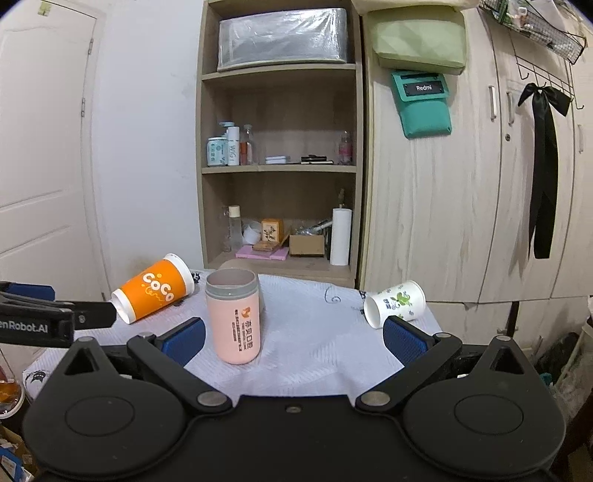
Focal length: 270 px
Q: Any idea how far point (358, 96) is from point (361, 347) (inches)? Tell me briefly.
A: About 25.1 inches.
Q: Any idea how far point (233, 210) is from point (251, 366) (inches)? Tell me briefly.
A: About 28.1 inches.
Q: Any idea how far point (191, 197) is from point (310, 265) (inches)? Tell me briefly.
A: About 26.9 inches.
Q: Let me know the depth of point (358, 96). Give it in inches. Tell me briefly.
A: Looks like 25.6 inches.
